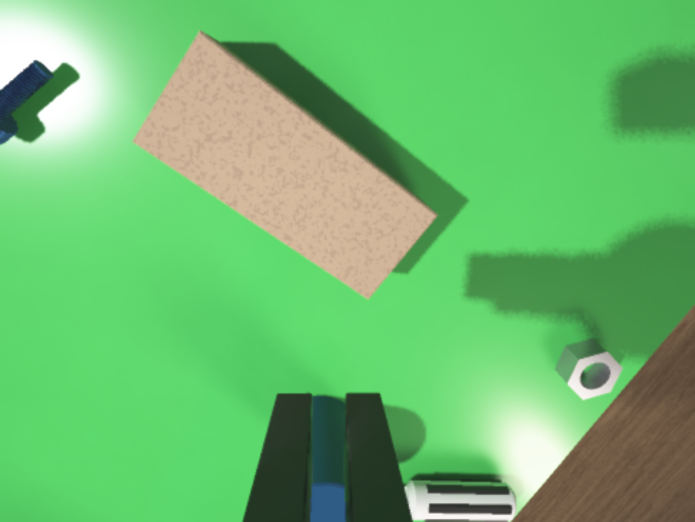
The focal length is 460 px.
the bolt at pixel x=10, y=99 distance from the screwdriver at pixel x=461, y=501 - 281 mm.
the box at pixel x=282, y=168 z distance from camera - 163 mm.
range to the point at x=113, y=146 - 189 mm.
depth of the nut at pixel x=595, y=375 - 244 mm.
